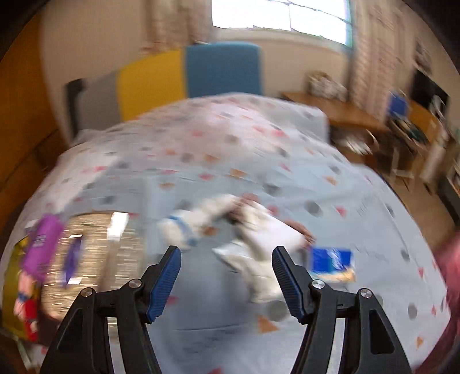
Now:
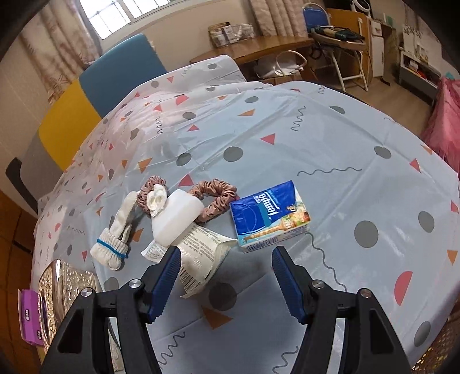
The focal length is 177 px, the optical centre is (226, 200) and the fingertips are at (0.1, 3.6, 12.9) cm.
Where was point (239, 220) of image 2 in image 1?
[316, 263]
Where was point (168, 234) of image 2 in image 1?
[267, 251]
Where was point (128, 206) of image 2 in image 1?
[220, 205]
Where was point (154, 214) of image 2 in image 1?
[256, 228]
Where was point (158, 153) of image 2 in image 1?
[252, 171]
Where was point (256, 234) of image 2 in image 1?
[323, 276]
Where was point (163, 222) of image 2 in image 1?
[266, 241]
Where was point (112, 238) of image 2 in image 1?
[191, 224]
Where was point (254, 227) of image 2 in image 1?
[323, 271]
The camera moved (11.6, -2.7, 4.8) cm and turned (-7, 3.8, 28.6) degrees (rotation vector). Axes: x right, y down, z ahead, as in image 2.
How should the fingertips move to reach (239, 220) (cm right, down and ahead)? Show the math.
In image 1: (316, 263)
Lens distortion: too large to triangulate
Estimated depth: about 17.9 cm
Right of the camera = (x - centre x) * depth / focal length = (239 - 226) * 17.9 / 177 = 1.3 cm
Down from the camera = (y - centre y) * depth / focal length = (220 - 200) * 17.9 / 177 = 2.0 cm
From the fingertips = (right, down, depth) - fingertips = (1.3, 2.0, 17.9) - (0.1, 3.6, 12.9) = (1.2, -1.6, 5.0) cm
Between the fingers? no
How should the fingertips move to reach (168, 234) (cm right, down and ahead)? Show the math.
In image 1: (267, 251)
Lens distortion: small
Corrected for the turn = (267, 251) rotated by (7, -3.8, -28.6) degrees = (268, 207)
Parallax in x = 268 - 168 = 100 px
Pixels from centre = 268 - 226 = 42 px
Depth = (focal length * move right - pixels from centre * move ahead) / parallax = (177 * 11.6 - 42 * 4.8) / 100 = (2053.2 - 201.6) / 100 = 1851.6 / 100 = 18.5 cm
Right of the camera: about -6.4 cm
Down from the camera: about 3.7 cm
From the fingertips = (right, down, depth) - fingertips = (-6.4, 3.7, 18.5) - (0.1, 3.6, 12.9) = (-6.5, 0.1, 5.6) cm
Between the fingers? no
